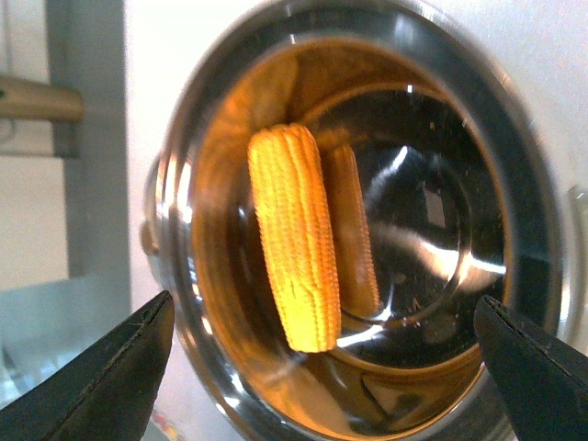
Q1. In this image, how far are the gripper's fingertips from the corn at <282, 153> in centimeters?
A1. about 14.8 cm

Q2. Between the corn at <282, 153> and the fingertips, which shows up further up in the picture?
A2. the corn at <282, 153>

